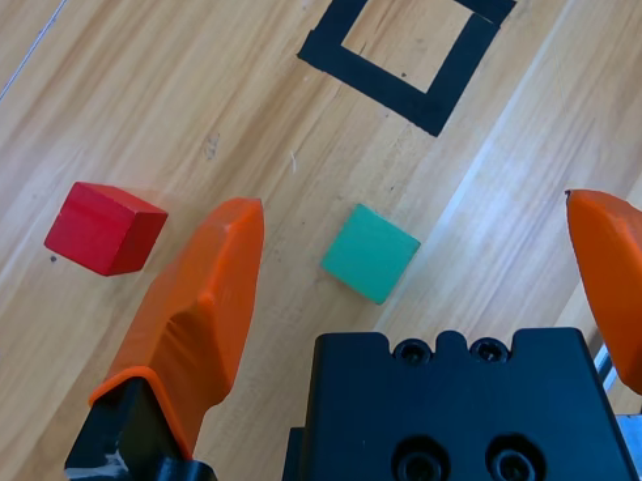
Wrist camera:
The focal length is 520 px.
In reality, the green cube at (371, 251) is 0.040 meters wide.
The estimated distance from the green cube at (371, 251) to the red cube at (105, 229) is 0.146 meters.
